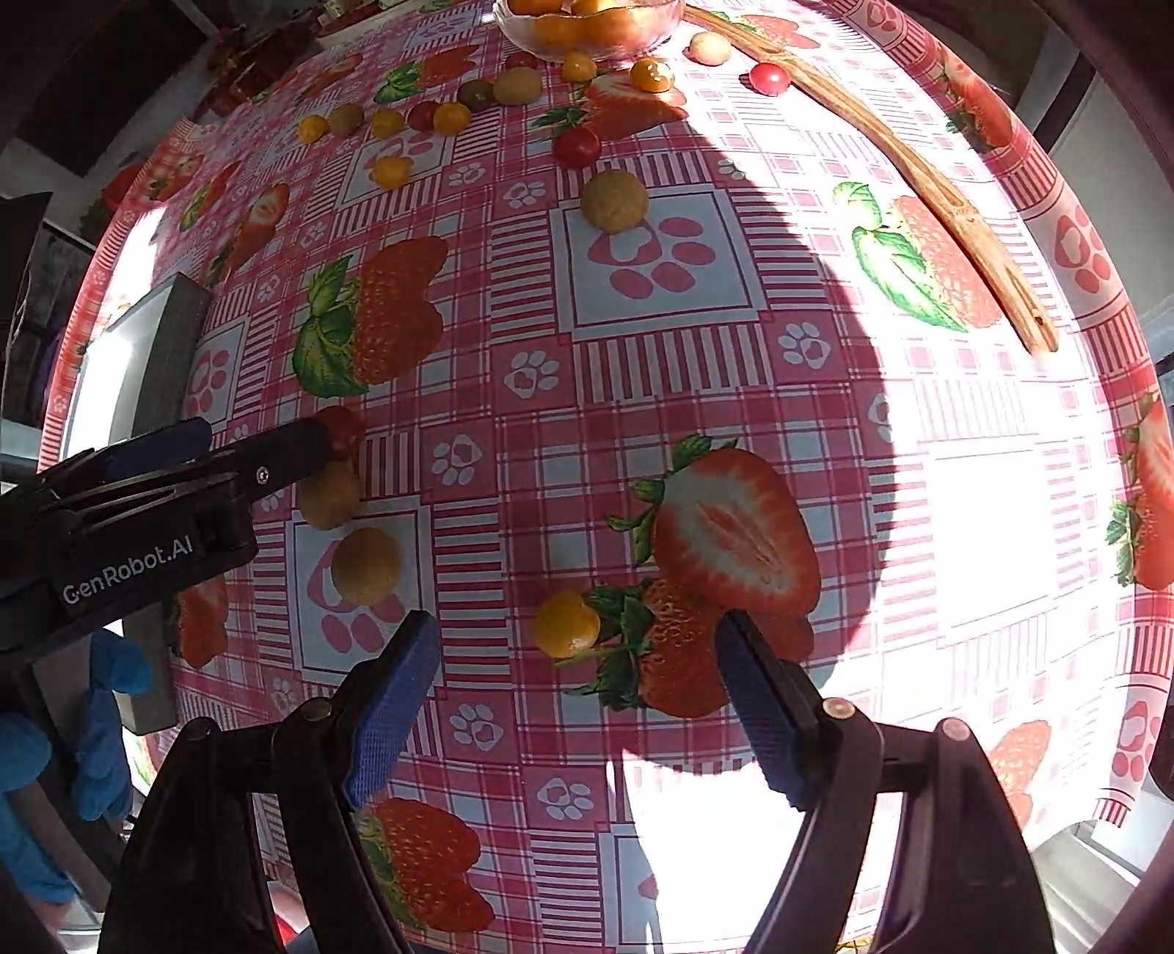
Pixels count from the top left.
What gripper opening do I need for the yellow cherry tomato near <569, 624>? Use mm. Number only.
19
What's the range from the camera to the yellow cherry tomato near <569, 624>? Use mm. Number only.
125
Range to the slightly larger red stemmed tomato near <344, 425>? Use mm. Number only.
149
